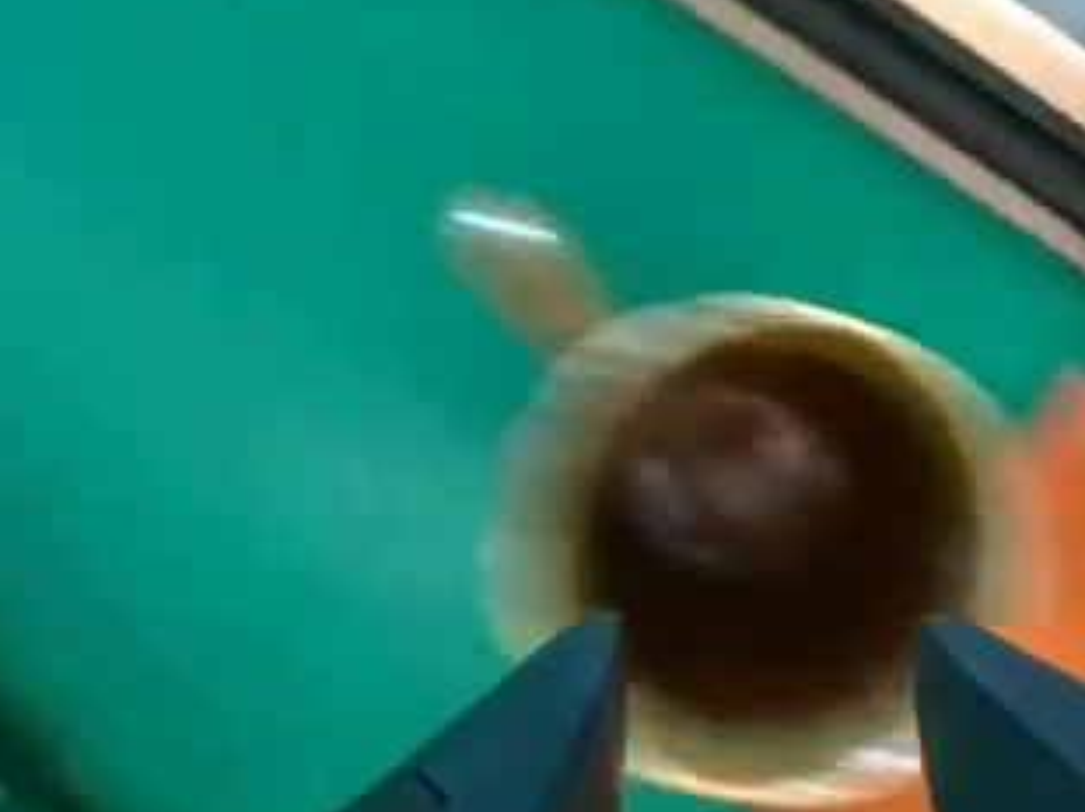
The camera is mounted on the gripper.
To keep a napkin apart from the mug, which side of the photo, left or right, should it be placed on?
left

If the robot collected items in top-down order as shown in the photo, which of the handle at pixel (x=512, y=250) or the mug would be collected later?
the mug

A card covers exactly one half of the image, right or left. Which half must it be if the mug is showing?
left

